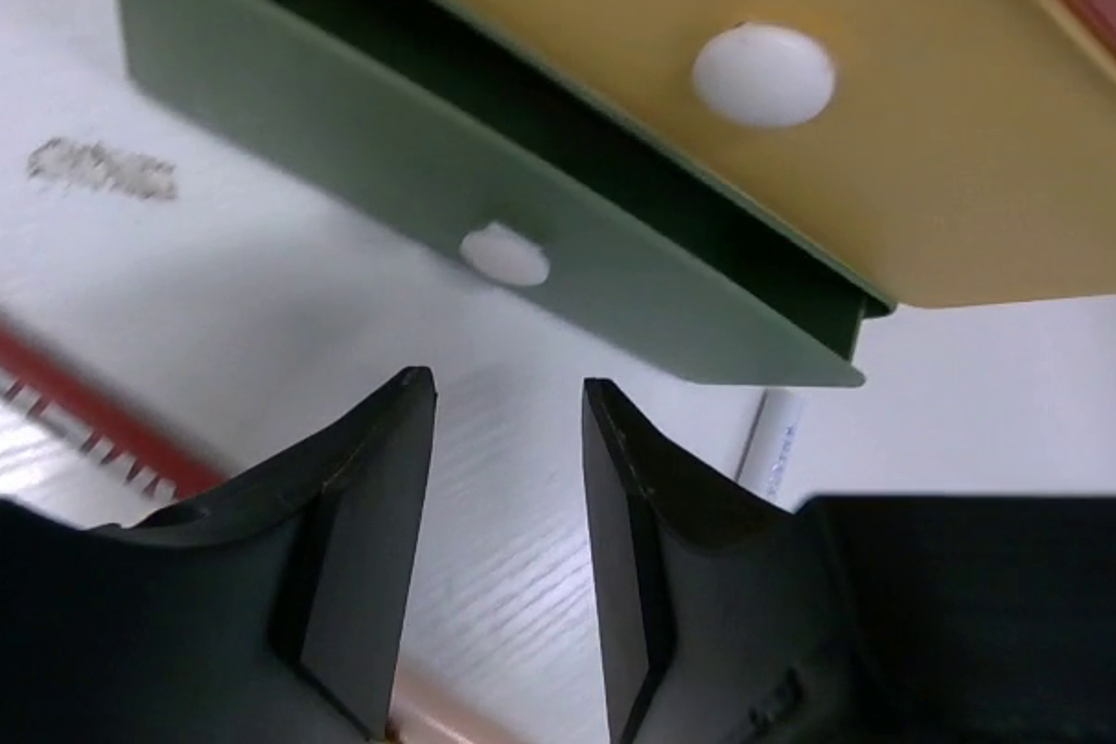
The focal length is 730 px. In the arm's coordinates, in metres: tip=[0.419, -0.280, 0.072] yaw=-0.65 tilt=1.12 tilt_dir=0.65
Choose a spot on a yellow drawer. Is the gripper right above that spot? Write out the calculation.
Yellow drawer: pixel (643, 46)
Going straight down, the gripper lands at: (411, 399)
Error right in the picture ≈ 0.005 m
Error up in the picture ≈ 0.056 m
Picture right, in the arm's axes = (cos(yaw), sin(yaw)) = (cos(-0.65), sin(-0.65)) = (0.796, -0.605)
Picture up, in the arm's axes = (-sin(yaw), cos(yaw)) = (0.605, 0.796)
Move = error right × picture right + error up × picture up = 0.005 × (0.796, -0.605) + 0.056 × (0.605, 0.796) = (0.038, 0.042) m
New position = tip + move = (0.419, -0.280) + (0.038, 0.042) = (0.457, -0.238) m
Distance to move = √(0.038² + 0.042²) = 0.057 m
Lined up (within 0.02 m)? 0.057 ≥ 0.02, so no
